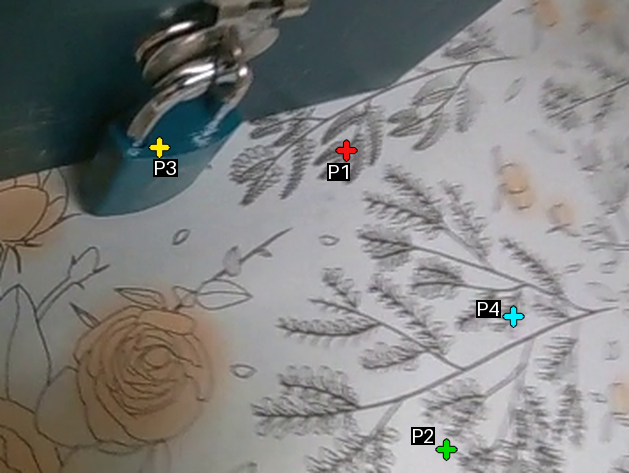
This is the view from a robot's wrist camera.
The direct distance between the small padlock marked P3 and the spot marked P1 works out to 64 millimetres.
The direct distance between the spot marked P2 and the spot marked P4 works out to 43 millimetres.
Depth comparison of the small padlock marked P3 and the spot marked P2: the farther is the spot marked P2.
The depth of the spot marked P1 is 169 millimetres.
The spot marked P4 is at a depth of 183 millimetres.
